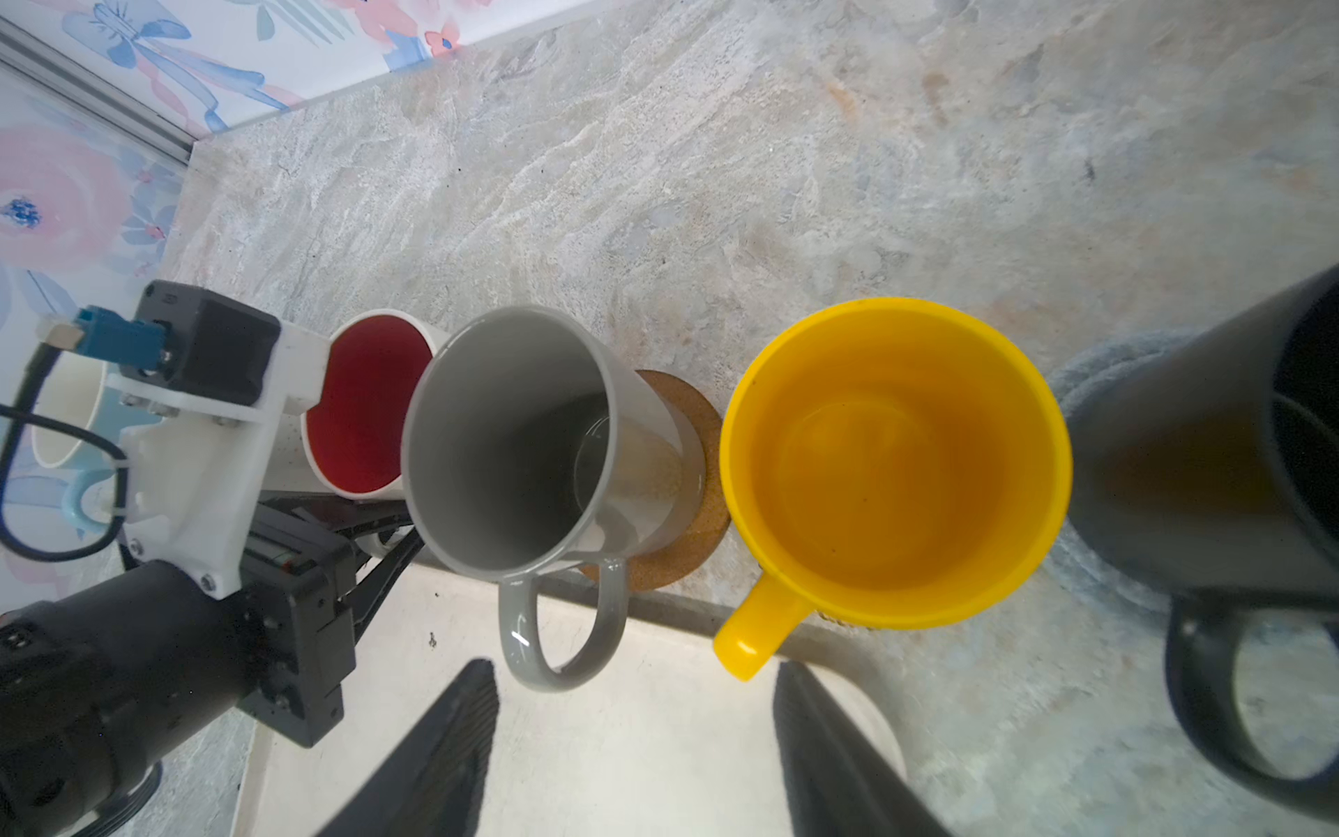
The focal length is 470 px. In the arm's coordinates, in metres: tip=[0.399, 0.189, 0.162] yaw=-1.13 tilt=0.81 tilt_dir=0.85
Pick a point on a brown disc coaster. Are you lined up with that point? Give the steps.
Brown disc coaster: pixel (657, 568)
Going straight down, the gripper lands at: (745, 605)
Gap right in the picture ≈ -0.041 m
Gap up in the picture ≈ 0.016 m
Picture right, in the arm's axes = (cos(yaw), sin(yaw)) = (cos(-1.13), sin(-1.13)) = (0.427, -0.904)
Picture up, in the arm's axes = (-sin(yaw), cos(yaw)) = (0.904, 0.427)
Move = gap right * picture right + gap up * picture up = -0.041 * (0.427, -0.904) + 0.016 * (0.904, 0.427) = (-0.003, 0.044) m
Target = tip + move = (0.399, 0.189) + (-0.003, 0.044) = (0.396, 0.233) m
Length of the move = sqrt((-0.003)^2 + 0.044^2) = 0.044 m
Lined up (within 0.02 m)? 0.044 >= 0.02, so no
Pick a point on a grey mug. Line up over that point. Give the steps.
Grey mug: pixel (551, 463)
Going straight down, the gripper lands at: (745, 605)
Gap right in the picture ≈ -0.085 m
Gap up in the picture ≈ 0.064 m
Picture right, in the arm's axes = (cos(yaw), sin(yaw)) = (cos(-1.13), sin(-1.13)) = (0.427, -0.904)
Picture up, in the arm's axes = (-sin(yaw), cos(yaw)) = (0.904, 0.427)
Move = gap right * picture right + gap up * picture up = -0.085 * (0.427, -0.904) + 0.064 * (0.904, 0.427) = (0.022, 0.104) m
Target = tip + move = (0.399, 0.189) + (0.022, 0.104) = (0.421, 0.293) m
Length of the move = sqrt(0.022^2 + 0.104^2) = 0.106 m
Lined up to begin with (within 0.02 m)? 0.106 >= 0.02, so no
